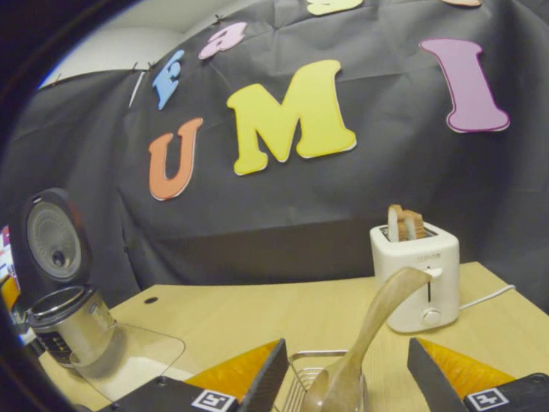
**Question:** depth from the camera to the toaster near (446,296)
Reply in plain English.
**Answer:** From the lens, the toaster near (446,296) is about 11 inches away.

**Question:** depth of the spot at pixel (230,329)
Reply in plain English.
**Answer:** From the lens, the spot at pixel (230,329) is about 18 inches away.

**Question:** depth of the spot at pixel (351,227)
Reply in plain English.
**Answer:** From the lens, the spot at pixel (351,227) is about 23 inches away.

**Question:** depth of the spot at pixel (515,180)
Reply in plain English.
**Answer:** From the lens, the spot at pixel (515,180) is about 15 inches away.

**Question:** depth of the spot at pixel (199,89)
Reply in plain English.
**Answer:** From the lens, the spot at pixel (199,89) is about 34 inches away.

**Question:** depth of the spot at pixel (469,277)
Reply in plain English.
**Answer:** From the lens, the spot at pixel (469,277) is about 16 inches away.

